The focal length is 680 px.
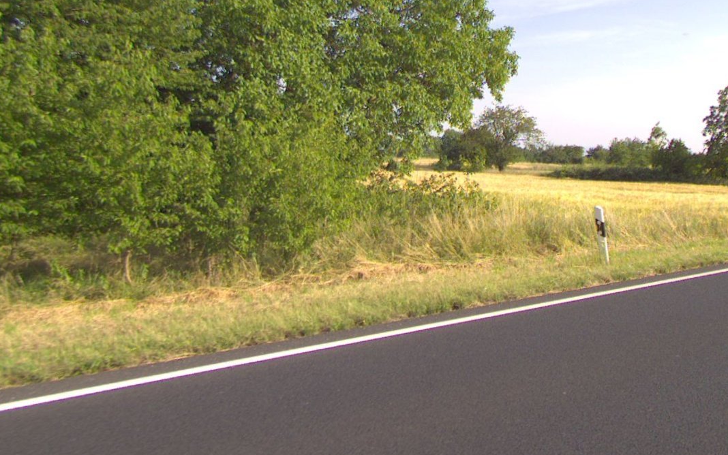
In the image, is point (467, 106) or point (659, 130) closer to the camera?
point (467, 106)

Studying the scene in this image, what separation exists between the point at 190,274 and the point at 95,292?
150cm

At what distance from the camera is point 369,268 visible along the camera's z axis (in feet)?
39.7

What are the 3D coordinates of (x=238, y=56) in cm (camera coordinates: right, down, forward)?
(-373, -489, 2000)

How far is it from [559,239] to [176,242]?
8302mm

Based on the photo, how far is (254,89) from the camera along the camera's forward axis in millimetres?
18568

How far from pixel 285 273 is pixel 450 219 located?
356 cm

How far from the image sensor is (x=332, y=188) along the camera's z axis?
13279 mm

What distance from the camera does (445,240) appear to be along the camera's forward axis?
13.2 metres

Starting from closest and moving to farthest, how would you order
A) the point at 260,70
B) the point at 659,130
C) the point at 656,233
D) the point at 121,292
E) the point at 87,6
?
the point at 121,292 → the point at 87,6 → the point at 656,233 → the point at 260,70 → the point at 659,130

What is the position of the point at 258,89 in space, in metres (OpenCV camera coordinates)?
(-2.92, -3.70, 18.76)

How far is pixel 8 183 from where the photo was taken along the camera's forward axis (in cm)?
1168

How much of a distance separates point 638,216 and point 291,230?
10541 millimetres

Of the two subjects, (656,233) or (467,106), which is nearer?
(656,233)

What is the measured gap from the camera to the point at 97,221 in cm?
1027

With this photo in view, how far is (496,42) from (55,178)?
1868cm

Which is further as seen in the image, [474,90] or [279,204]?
[474,90]

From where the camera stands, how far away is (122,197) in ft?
33.2

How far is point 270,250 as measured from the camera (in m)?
12.7

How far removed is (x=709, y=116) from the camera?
63.2 meters

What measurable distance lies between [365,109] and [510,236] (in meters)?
11.3

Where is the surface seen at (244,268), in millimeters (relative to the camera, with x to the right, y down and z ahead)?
(-1949, 634, 11322)

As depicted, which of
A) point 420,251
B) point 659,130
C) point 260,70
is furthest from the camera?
point 659,130
